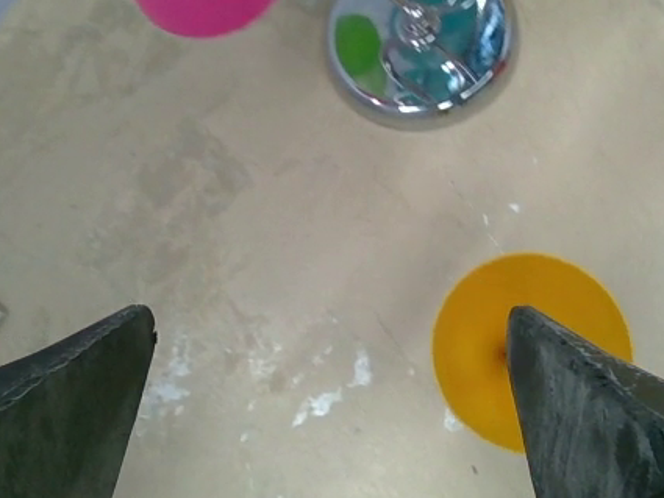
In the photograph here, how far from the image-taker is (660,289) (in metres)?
0.396

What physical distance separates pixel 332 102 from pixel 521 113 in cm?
14.4

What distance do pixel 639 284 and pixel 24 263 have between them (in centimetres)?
46.7

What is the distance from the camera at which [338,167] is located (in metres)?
0.460

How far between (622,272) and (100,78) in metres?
0.441

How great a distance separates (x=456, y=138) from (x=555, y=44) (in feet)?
0.339

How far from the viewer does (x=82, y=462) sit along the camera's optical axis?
11.4 cm

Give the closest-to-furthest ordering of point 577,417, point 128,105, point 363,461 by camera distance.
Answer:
point 577,417 < point 363,461 < point 128,105

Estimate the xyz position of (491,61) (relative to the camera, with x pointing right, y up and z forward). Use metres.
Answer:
(0.116, 0.136, 0.430)

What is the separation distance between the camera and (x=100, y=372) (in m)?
0.121

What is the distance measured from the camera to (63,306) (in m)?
0.487

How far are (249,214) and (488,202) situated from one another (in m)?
0.179

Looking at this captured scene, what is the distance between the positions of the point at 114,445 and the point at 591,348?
0.320ft

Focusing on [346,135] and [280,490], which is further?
[346,135]

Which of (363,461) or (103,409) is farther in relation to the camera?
(363,461)

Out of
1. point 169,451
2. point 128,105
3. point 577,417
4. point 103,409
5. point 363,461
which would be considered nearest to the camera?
point 577,417

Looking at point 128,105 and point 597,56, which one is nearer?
point 597,56

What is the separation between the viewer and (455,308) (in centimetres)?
26.2

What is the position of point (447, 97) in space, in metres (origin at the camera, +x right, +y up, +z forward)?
(0.084, 0.110, 0.433)

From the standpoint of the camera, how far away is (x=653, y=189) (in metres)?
0.408

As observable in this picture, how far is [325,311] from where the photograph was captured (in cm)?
44.2

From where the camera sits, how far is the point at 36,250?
501 mm

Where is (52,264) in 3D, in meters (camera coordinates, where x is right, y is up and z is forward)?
(-0.223, -0.012, 0.496)
